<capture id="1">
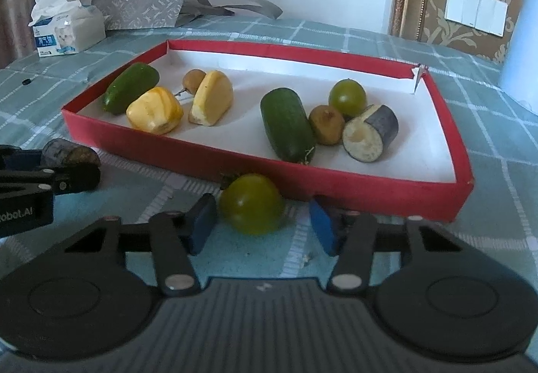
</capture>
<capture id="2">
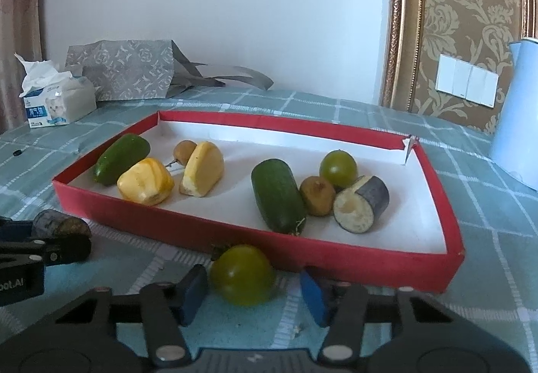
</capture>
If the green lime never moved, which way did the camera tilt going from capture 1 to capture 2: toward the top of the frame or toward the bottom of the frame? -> toward the top of the frame
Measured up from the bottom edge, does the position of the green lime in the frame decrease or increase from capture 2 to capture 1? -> increase
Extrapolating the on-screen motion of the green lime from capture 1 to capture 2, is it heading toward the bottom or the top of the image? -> the bottom
